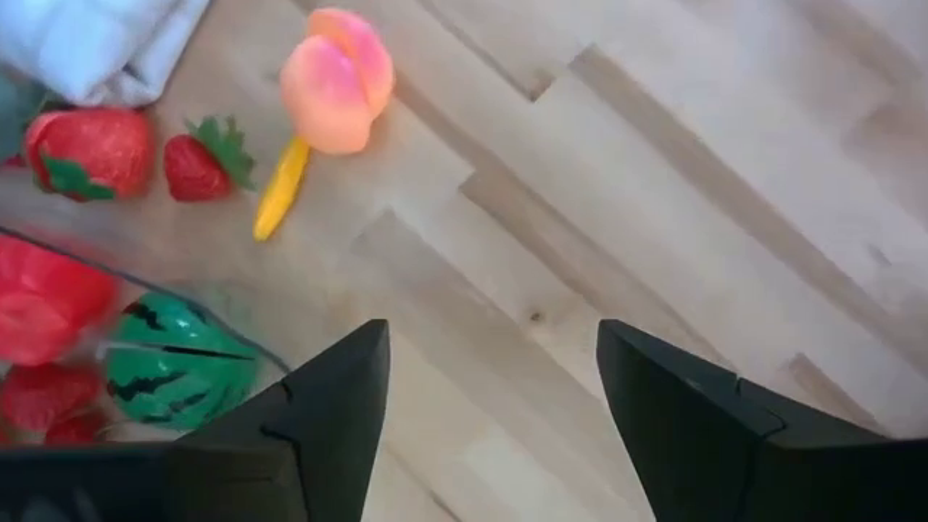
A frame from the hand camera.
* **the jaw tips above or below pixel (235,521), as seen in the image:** above
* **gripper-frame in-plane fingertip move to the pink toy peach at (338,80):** 2.5 inches left, 2.2 inches up
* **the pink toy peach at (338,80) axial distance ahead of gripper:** 4.6 inches
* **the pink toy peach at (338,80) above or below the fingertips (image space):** above
